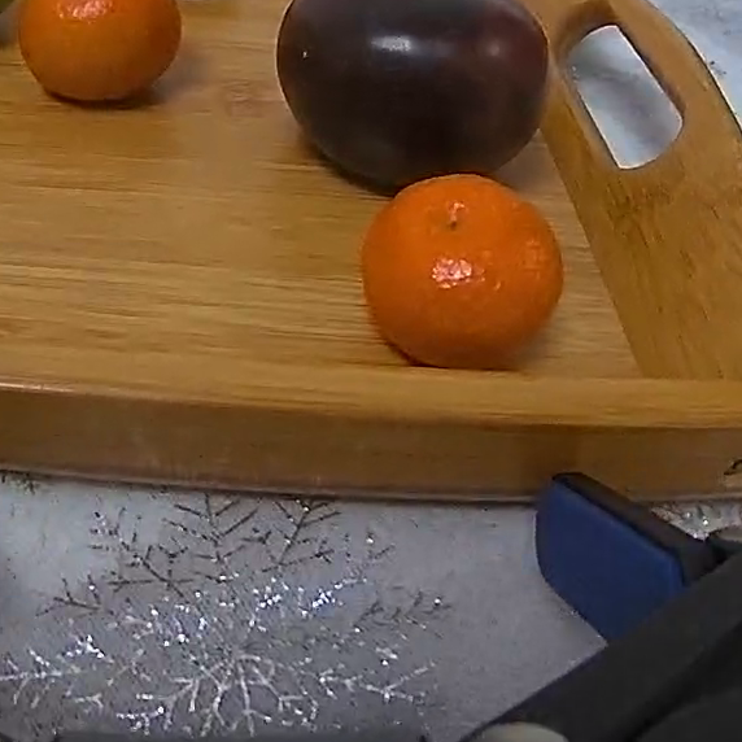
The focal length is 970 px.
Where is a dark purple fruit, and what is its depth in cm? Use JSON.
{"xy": [414, 77], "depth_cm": 20.6}
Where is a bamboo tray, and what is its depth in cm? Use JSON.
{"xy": [96, 293], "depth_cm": 19.4}
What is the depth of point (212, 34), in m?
0.293
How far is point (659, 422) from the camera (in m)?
0.148
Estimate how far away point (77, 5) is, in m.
0.235
